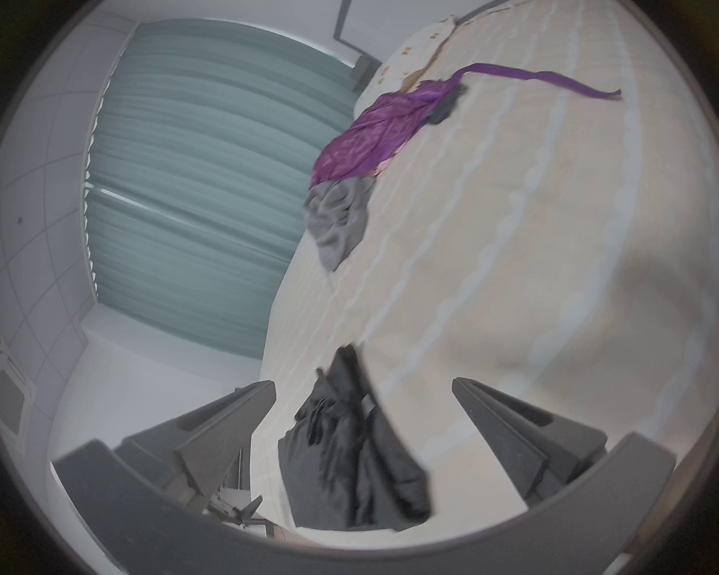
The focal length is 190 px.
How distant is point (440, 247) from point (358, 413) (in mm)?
196

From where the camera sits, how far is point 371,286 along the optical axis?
275mm

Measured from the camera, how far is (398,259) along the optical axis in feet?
0.786

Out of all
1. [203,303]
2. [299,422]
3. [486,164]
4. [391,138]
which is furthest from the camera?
[203,303]

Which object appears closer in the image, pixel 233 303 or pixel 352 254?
pixel 352 254

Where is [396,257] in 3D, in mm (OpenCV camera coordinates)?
(47, -39, 246)

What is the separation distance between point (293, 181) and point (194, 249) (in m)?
1.109

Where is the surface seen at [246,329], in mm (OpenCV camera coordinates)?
(-1354, 497, 2120)

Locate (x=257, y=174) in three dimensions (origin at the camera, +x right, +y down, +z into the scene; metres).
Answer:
(-0.776, -0.867, 1.255)

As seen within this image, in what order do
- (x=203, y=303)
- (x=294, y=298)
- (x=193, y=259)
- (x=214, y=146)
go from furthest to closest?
(x=203, y=303) → (x=193, y=259) → (x=214, y=146) → (x=294, y=298)

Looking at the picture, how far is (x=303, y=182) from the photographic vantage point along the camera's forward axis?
1.386m

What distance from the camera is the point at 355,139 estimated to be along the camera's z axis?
375mm

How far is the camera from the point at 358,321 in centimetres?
27.6

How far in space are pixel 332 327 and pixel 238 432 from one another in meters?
0.290

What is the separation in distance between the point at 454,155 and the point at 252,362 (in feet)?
9.688

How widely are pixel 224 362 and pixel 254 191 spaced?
213.0 centimetres

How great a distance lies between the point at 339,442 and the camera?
0.599 feet

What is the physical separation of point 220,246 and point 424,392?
193.1 centimetres

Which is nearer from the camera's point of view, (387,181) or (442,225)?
(442,225)

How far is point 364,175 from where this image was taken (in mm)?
402

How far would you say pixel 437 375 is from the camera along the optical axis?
144 mm

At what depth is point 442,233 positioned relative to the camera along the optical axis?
18.7cm

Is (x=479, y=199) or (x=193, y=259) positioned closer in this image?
(x=479, y=199)
